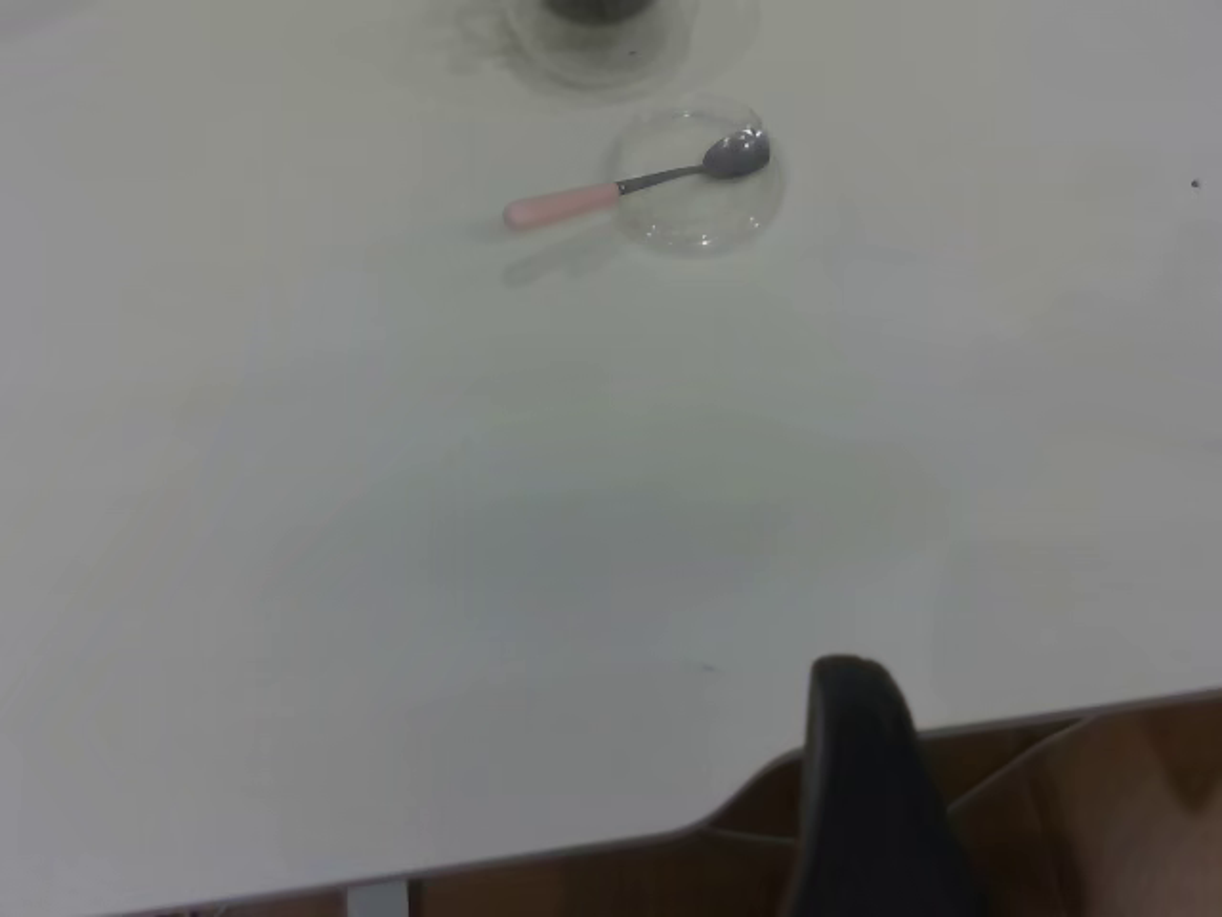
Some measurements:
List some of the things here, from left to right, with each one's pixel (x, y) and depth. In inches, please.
- clear glass saucer: [694, 214], 22.4 in
- spoon with pink handle: [743, 153], 22.8 in

